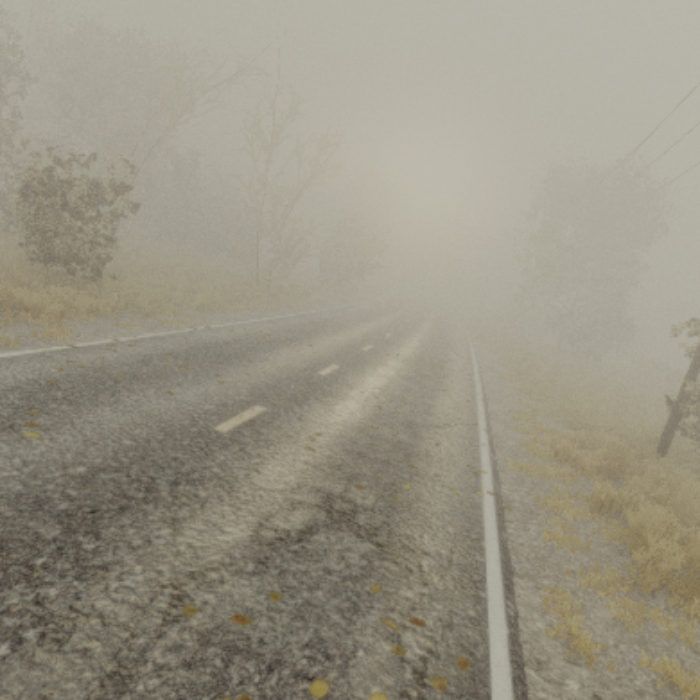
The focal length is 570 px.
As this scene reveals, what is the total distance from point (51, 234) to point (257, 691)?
14664mm

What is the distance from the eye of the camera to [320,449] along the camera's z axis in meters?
7.90

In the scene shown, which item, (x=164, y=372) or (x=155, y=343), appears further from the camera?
(x=155, y=343)

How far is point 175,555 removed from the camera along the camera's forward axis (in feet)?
15.6

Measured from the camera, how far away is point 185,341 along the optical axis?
42.1 ft

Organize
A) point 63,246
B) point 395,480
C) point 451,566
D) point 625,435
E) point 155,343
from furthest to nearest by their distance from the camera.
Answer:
point 63,246 > point 625,435 > point 155,343 > point 395,480 > point 451,566

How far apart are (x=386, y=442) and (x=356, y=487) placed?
85.1 inches

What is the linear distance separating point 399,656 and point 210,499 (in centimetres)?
245

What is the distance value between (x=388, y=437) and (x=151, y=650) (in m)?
5.91

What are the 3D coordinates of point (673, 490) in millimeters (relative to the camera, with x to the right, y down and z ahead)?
(5573, 2439, 9149)

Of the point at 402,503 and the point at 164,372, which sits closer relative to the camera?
the point at 402,503

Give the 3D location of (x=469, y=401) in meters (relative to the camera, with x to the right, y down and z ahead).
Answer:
(3.06, 1.31, 14.20)

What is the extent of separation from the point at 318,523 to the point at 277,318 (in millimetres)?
14873

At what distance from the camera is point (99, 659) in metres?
3.56

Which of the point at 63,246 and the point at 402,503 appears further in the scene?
the point at 63,246

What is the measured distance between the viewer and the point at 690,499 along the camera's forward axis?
8.85 metres

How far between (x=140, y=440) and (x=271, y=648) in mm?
3522

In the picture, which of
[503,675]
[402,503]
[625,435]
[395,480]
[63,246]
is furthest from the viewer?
[63,246]

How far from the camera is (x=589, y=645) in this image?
194 inches

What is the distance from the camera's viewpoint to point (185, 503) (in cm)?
560
